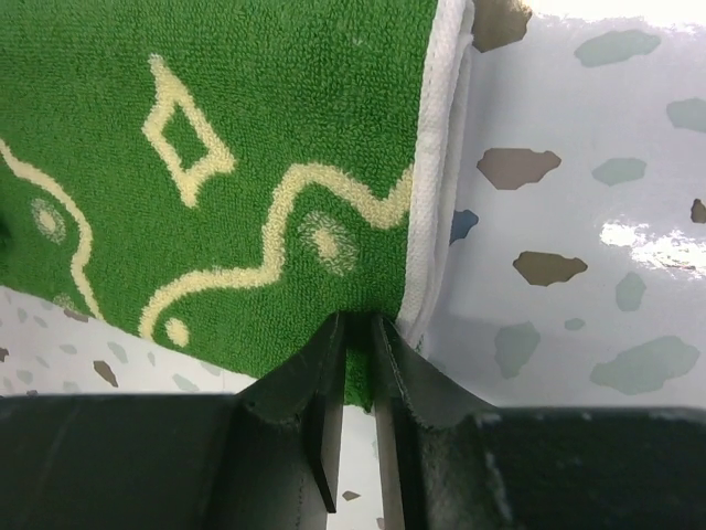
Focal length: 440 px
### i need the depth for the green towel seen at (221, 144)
Somewhere near 13.9 centimetres.

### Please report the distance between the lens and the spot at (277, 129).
It's 12.9 centimetres away.

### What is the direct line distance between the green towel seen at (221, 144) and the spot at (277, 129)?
2.2 centimetres

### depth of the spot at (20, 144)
It's about 17.7 centimetres away.

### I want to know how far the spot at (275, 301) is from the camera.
Its depth is about 15.2 centimetres.

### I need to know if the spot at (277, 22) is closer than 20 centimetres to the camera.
yes

